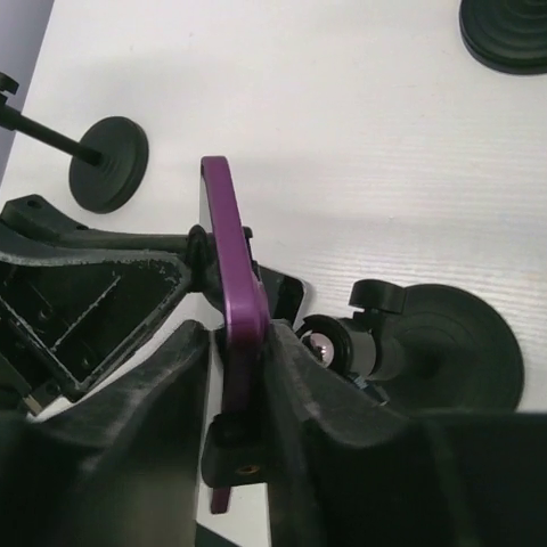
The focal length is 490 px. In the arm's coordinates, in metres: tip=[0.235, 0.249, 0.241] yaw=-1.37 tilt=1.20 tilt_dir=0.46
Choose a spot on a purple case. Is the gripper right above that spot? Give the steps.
Purple case: at (246, 302)
Spot straight below the gripper: (418, 366)
Error right in the picture ≈ 0.022 m (measured parallel to the ground, though from here the point appears left of the landing spot)
Error up in the picture ≈ 0.003 m
Picture right, in the arm's axes = (cos(yaw), sin(yaw)) = (cos(-1.37), sin(-1.37)) = (0.199, -0.980)
Picture up, in the arm's axes = (-sin(yaw), cos(yaw)) = (0.980, 0.199)
Move = error right × picture right + error up × picture up = 0.022 × (0.199, -0.980) + 0.003 × (0.980, 0.199) = (0.007, -0.021) m
Goal = tip + move = (0.235, 0.249) + (0.007, -0.021) = (0.242, 0.228) m
Length of the move = √(0.007² + (-0.021)²) = 0.022 m
Lined up (within 0.02 m)? 0.022 ≥ 0.02, so no
